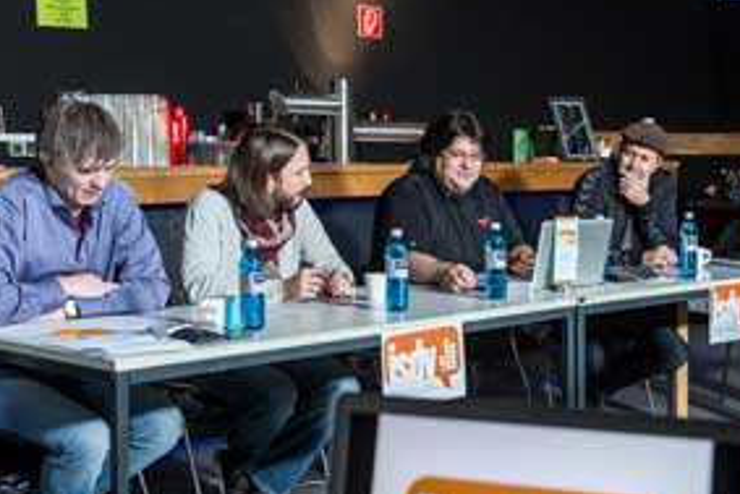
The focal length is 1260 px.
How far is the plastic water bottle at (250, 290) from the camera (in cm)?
298.2
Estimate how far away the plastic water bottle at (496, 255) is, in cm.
362.7
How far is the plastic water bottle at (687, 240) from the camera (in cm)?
427.5
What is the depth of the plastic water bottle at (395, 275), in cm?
338.3
